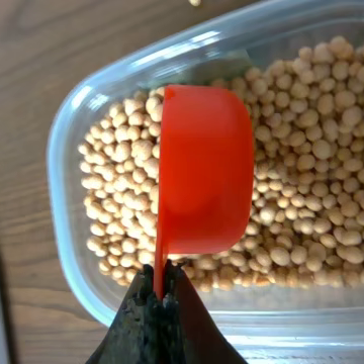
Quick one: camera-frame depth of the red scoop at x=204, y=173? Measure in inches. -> 3.7 in
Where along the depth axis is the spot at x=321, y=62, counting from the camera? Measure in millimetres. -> 130 mm
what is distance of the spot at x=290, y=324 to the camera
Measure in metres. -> 0.123 m
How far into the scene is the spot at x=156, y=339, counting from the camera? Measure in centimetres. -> 6.6 cm
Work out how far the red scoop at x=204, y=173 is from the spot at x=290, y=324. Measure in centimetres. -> 7.0 cm
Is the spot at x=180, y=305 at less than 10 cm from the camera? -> yes
